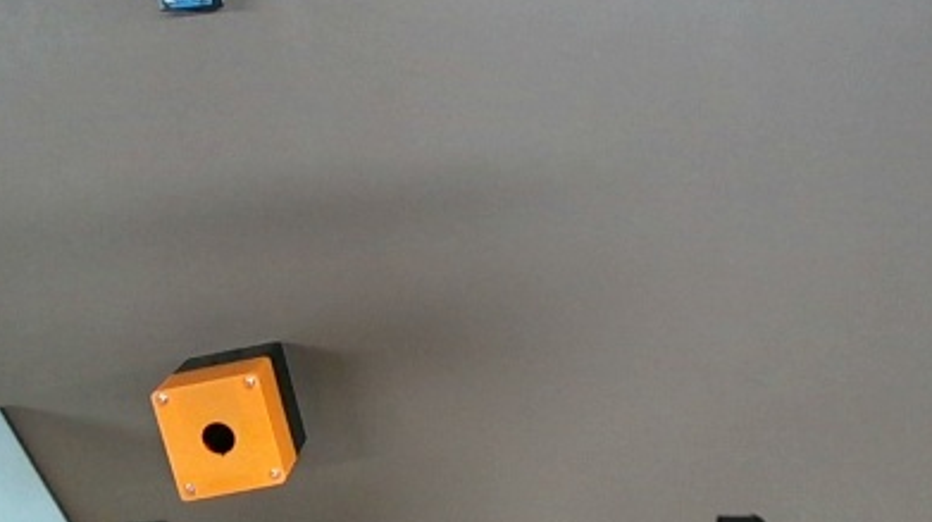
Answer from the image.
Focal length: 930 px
[request] Could you tell me the width of the orange box?
[reply] The width across the orange box works out to 8.7 centimeters.
[request] Need depth of the orange box from the camera.
[reply] The distance between the lens and the orange box is 58.9 centimeters.
